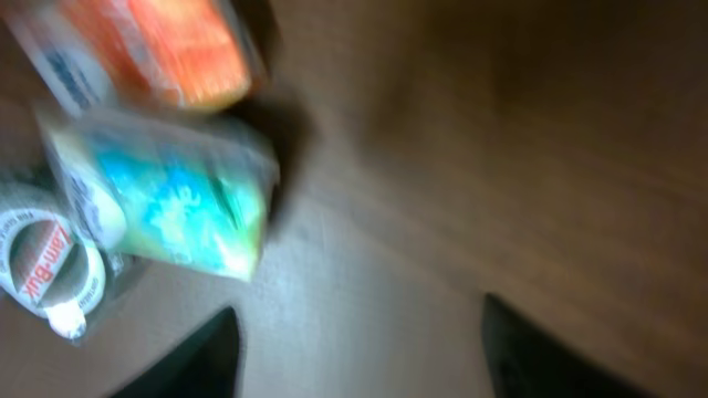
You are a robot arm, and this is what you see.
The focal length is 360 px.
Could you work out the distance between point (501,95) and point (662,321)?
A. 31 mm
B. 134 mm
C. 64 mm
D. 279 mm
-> B
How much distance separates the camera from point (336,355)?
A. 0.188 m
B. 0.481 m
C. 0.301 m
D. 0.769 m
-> A
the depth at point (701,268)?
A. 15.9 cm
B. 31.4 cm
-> A
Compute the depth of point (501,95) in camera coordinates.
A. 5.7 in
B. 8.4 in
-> A
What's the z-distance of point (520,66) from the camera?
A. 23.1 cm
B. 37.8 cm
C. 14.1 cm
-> C
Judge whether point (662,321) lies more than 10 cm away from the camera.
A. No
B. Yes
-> B
